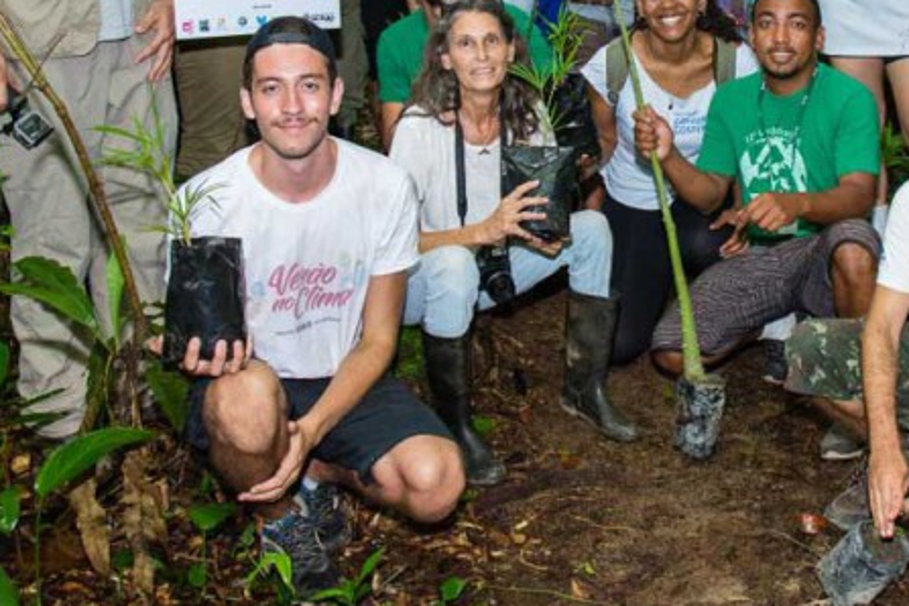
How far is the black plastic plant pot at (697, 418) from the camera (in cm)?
442.6
